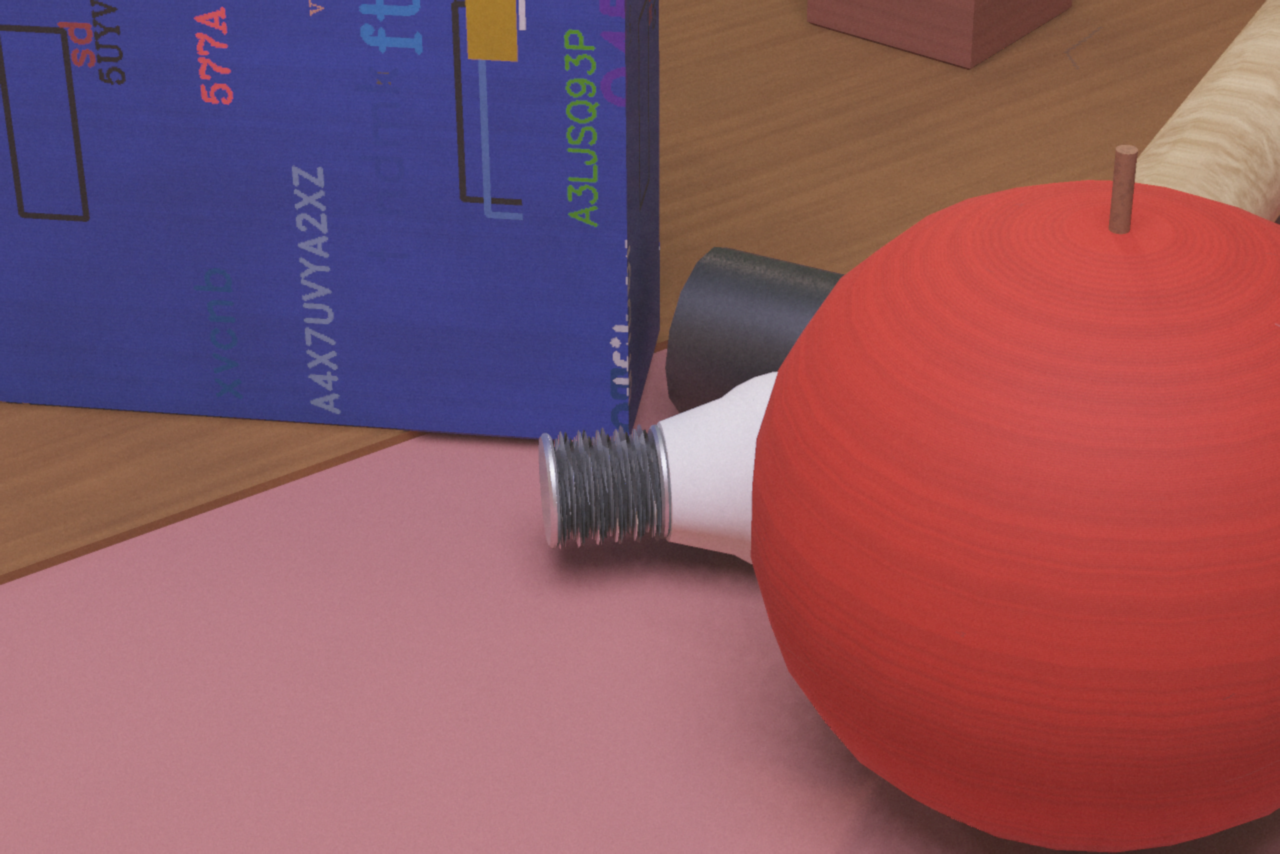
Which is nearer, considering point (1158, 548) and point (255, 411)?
point (1158, 548)

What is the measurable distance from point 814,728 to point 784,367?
0.184ft

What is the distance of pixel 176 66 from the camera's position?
0.399 m

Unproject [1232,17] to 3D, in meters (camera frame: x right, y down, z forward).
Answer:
(0.122, -0.084, 0.565)

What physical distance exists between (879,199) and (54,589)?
17.4 centimetres

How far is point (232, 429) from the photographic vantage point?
1.404ft

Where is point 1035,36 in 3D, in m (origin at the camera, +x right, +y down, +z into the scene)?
(0.080, -0.079, 0.557)

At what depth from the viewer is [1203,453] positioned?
11.73 inches

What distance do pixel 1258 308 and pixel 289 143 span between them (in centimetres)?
15.6

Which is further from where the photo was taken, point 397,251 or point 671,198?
point 671,198

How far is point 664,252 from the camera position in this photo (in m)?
0.478

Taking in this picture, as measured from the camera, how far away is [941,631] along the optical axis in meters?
0.305

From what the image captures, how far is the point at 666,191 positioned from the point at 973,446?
0.666 feet

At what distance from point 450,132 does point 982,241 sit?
0.105 m

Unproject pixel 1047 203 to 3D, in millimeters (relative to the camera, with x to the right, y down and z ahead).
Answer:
(48, -27, 327)

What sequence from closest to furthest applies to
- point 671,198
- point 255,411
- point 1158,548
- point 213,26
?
1. point 1158,548
2. point 213,26
3. point 255,411
4. point 671,198

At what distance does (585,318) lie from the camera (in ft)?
1.350

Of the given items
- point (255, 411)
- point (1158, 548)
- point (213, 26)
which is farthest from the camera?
point (255, 411)

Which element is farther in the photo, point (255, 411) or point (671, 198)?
point (671, 198)

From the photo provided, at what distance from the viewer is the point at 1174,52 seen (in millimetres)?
550

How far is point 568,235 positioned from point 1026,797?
12.7 cm

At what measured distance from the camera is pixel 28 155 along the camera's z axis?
410mm

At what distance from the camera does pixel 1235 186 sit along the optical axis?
44.8cm
